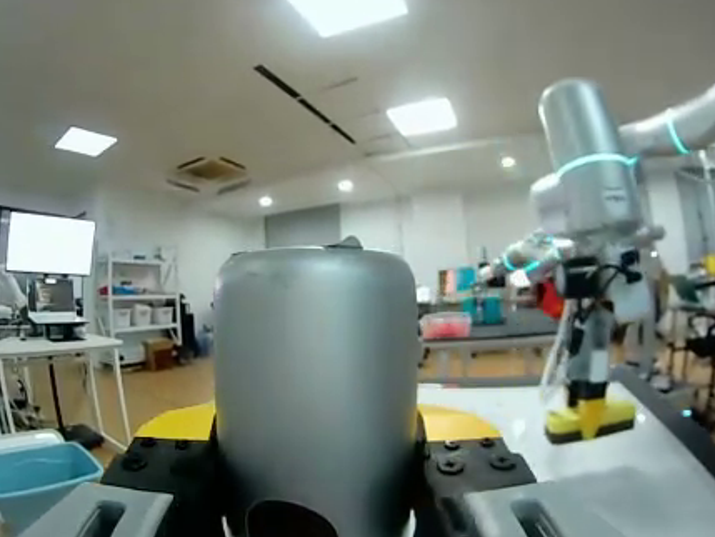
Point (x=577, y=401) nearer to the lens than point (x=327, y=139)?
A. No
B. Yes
B
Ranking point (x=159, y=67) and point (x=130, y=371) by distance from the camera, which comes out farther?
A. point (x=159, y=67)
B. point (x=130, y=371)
B
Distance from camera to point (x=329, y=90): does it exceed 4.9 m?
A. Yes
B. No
B
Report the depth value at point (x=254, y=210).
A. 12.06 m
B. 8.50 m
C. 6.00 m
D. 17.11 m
C
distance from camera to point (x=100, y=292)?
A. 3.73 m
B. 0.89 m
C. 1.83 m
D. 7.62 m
A
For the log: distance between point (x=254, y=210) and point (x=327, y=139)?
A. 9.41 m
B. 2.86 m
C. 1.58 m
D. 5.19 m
B
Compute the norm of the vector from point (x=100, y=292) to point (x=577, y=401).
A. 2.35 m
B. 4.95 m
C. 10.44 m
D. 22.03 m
B
